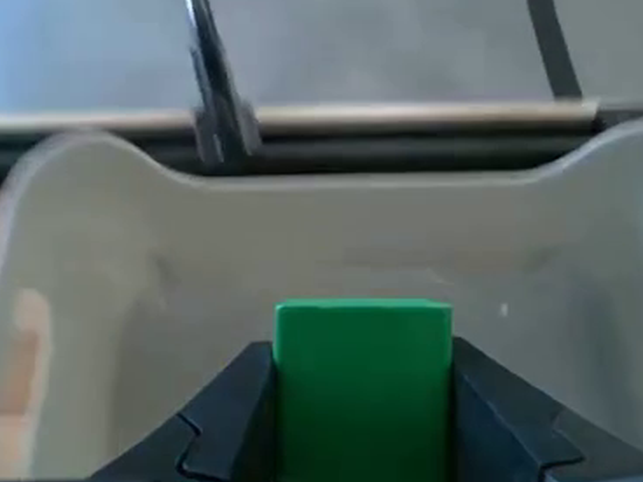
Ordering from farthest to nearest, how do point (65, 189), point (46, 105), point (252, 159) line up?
point (46, 105) → point (252, 159) → point (65, 189)

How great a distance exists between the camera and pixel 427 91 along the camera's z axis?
147.0 cm

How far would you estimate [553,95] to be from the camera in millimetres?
1486

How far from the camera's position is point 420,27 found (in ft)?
5.229

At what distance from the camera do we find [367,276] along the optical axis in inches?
8.76

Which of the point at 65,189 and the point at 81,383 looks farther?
the point at 81,383

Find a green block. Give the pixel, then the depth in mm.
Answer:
[364,364], 91 mm

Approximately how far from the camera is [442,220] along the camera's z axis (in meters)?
0.195

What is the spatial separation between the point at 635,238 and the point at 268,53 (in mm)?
1440

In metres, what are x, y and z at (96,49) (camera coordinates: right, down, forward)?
(-0.591, -0.502, 1.483)

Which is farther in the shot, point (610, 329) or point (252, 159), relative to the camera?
point (252, 159)

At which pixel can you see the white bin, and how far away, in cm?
(165, 285), 22.6 cm

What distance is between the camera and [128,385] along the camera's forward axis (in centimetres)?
20.6

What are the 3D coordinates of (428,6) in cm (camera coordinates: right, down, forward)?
(30.0, -65.9, 163.6)

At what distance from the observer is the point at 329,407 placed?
3.58 inches

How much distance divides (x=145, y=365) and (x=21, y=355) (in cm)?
5.0

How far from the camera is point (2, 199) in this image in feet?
0.806

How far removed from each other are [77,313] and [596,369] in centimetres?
18.5

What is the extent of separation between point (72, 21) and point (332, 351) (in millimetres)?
1701
